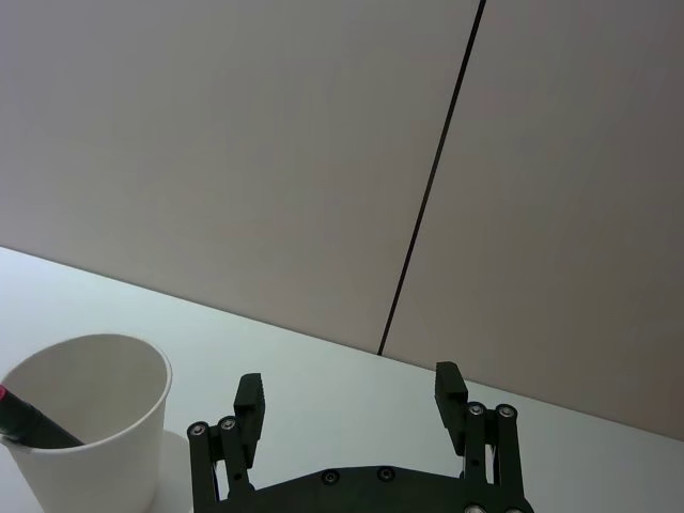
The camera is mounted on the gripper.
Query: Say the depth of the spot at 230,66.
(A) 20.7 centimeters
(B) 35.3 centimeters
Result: (B)
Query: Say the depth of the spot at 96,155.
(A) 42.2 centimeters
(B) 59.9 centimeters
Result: (A)
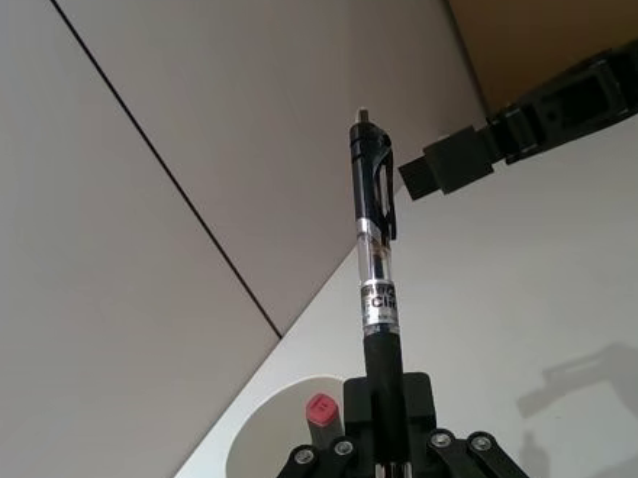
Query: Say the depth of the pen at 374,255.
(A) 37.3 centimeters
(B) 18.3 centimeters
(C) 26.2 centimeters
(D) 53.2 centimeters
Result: (B)
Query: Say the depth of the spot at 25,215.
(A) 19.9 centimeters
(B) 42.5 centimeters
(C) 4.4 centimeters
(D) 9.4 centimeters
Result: (B)
